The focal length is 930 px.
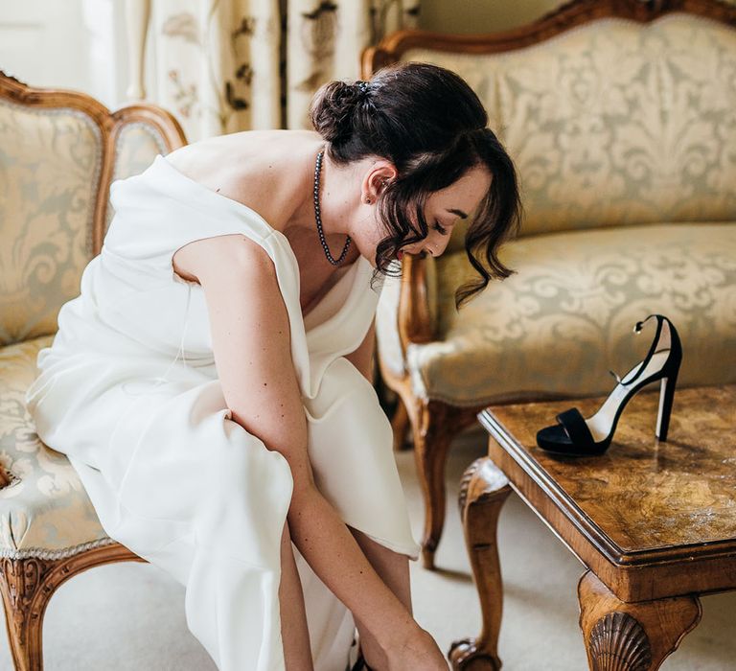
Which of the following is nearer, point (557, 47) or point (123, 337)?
point (123, 337)

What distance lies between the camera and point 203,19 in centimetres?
244

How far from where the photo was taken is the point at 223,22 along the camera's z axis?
8.04 ft

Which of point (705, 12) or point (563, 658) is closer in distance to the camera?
point (563, 658)

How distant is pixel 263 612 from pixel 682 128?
79.9 inches

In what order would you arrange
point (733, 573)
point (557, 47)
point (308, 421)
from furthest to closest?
1. point (557, 47)
2. point (308, 421)
3. point (733, 573)

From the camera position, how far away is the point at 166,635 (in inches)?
73.1

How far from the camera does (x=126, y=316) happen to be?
5.18ft

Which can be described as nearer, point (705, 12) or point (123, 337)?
point (123, 337)

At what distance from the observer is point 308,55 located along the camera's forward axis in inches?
101

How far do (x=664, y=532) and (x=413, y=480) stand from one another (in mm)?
1346

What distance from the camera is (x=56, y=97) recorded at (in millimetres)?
2059

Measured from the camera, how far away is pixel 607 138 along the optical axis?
268 cm

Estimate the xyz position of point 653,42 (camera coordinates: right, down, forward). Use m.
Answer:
(0.83, -0.86, 2.73)

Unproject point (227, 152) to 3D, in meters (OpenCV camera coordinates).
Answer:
(-0.23, -0.29, 1.51)

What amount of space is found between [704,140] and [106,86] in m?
1.75

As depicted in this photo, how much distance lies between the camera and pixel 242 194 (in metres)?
1.42

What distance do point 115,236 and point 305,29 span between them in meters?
1.19

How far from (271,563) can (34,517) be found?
15.2 inches

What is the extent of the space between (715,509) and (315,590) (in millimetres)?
644

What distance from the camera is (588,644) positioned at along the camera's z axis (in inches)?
47.9

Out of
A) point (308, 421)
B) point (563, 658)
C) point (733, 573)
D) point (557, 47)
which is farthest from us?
point (557, 47)

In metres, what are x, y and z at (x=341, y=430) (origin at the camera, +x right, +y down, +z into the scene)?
(-0.04, 0.15, 1.45)
